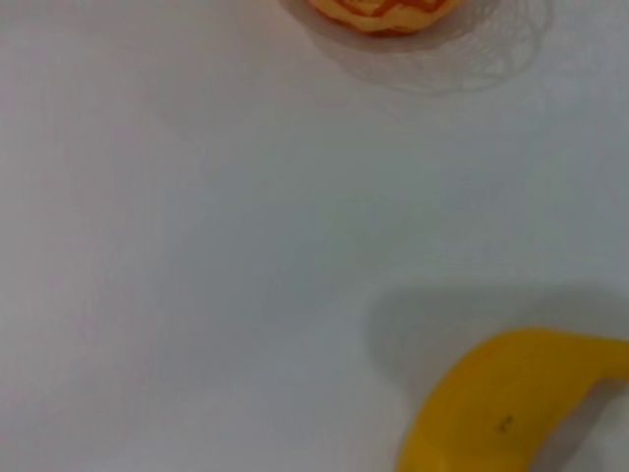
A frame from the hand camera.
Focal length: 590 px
Estimate how far from the lens pixel x=70, y=406 is. [millimeters]
around 216 millimetres
What's the 3D distance pixel x=70, y=406 to pixel x=196, y=193, in millimeters?
around 96 millimetres
I'd like to know the distance between pixel x=208, y=407 and pixel x=232, y=321. [millimeters]
around 33 millimetres
Quick one: how much further out is pixel x=196, y=193 than pixel x=208, y=407, in millimeters?
around 39 millimetres
Quick one: pixel x=130, y=383 nearer the lens than pixel x=364, y=116? (yes/no)
yes
